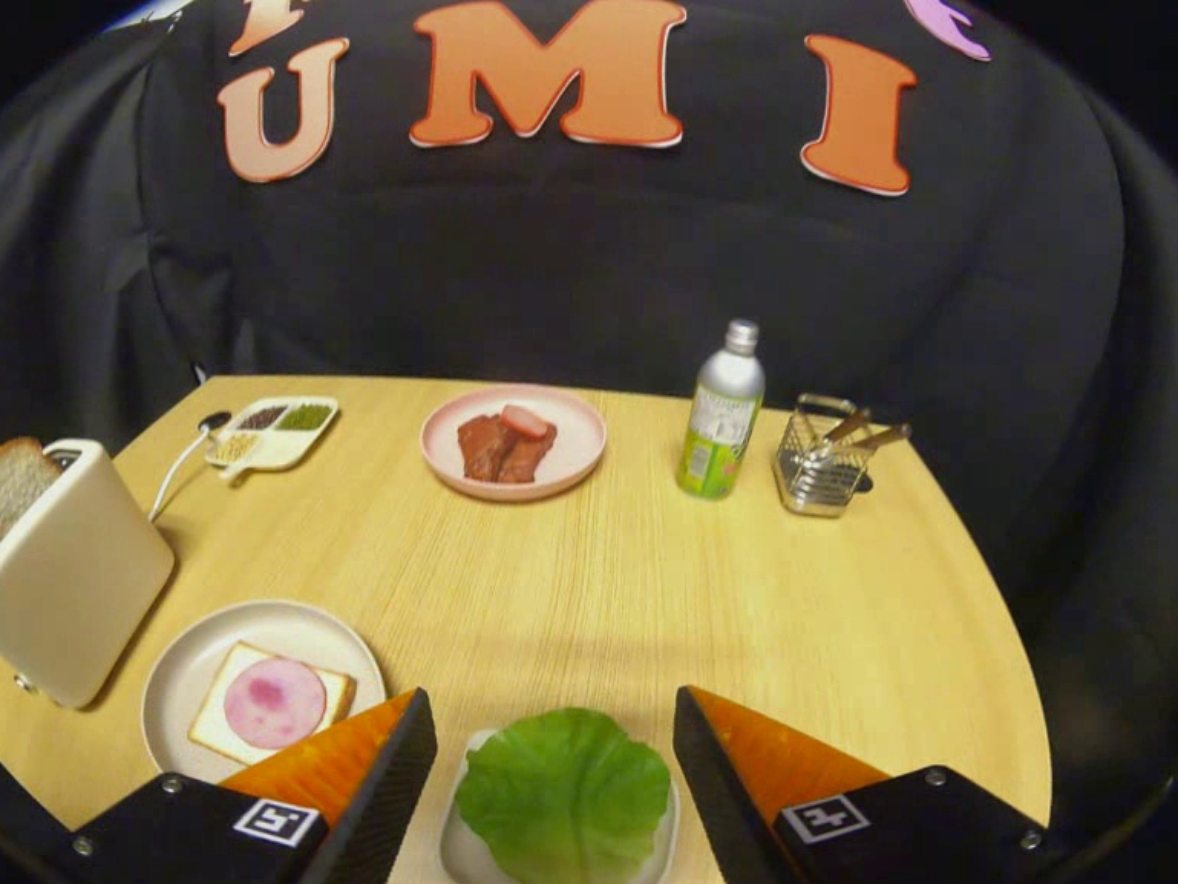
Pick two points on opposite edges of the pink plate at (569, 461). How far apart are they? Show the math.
Physical size: about 20.3 cm
Edges: (422, 442), (605, 442)
Apparent size = 605 - 422 = 183 px
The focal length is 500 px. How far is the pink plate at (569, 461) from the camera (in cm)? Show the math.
Distance from the camera = focal length * physical size / apparent size = 500 * 20.3 / 183 = 55.5 cm
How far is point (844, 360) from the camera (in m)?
0.628
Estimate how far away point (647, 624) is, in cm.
36.7
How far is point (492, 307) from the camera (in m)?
0.684
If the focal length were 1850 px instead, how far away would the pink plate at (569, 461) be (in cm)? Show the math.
Distance from the camera = focal length * physical size / apparent size = 1850 * 20.3 / 183 = 205.2 cm
